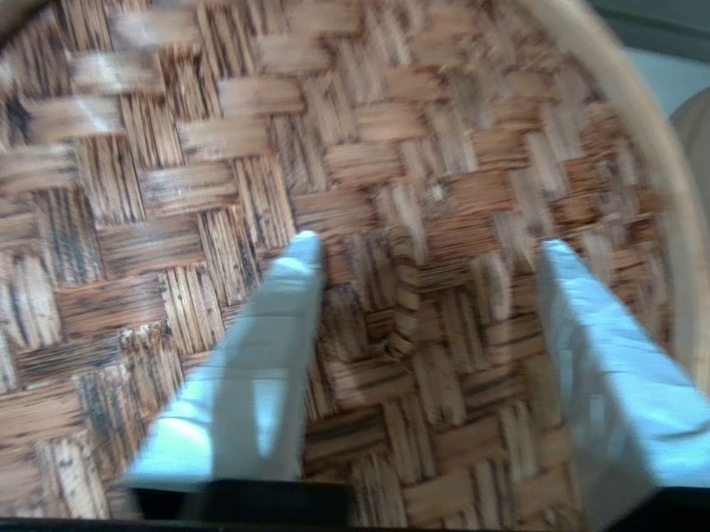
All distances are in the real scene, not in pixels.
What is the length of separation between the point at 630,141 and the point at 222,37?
0.160 meters

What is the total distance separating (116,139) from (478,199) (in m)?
0.110

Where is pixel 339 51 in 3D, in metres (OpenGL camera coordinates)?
(-0.005, 0.069, -0.157)

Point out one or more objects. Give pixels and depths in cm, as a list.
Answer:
- lid (140,185): 13.8 cm

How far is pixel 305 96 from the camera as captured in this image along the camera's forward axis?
0.151m

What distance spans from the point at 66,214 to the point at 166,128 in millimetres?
35

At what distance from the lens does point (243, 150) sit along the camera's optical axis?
0.144 metres

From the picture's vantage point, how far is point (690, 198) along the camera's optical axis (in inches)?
7.22

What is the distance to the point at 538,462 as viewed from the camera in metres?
0.159

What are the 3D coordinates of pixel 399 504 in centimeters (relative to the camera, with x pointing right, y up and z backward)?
(1.4, -7.2, -14.5)

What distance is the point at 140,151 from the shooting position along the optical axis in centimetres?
13.9

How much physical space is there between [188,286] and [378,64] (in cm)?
9.2

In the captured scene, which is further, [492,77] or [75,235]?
[492,77]

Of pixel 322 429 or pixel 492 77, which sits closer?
pixel 322 429

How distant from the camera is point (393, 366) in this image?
14.7 cm

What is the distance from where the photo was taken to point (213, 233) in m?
0.139

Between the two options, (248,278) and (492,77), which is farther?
(492,77)

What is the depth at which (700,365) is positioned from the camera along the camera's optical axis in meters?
0.174
